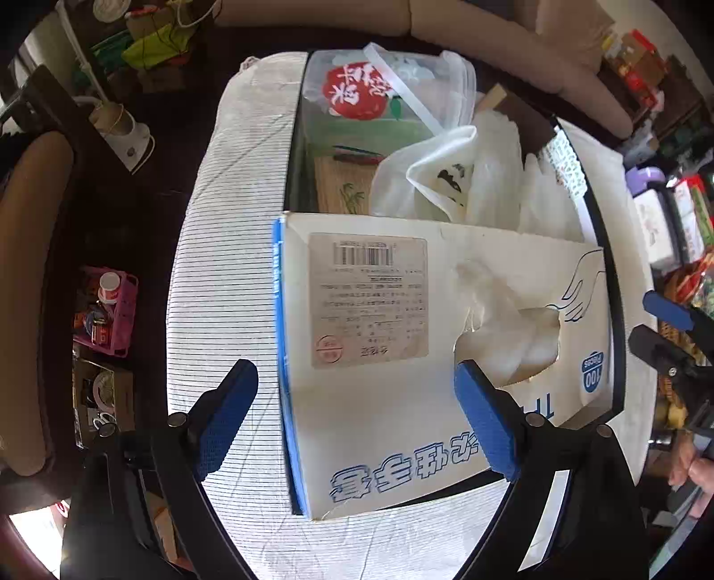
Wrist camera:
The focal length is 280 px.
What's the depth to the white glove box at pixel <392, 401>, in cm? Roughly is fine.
The camera is separated from the white glove box at pixel <392, 401> by 11 centimetres.
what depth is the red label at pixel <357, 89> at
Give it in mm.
The red label at pixel <357, 89> is at a depth of 146 millimetres.
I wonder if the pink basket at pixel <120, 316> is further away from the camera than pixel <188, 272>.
yep
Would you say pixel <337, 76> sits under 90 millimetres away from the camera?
nope
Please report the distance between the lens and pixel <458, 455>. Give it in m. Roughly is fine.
Pixel <458, 455> lies at roughly 0.11 metres from the camera.
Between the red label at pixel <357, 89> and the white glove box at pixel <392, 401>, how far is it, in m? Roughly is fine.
distance from the white glove box at pixel <392, 401> to the red label at pixel <357, 89> is roughly 0.18 metres
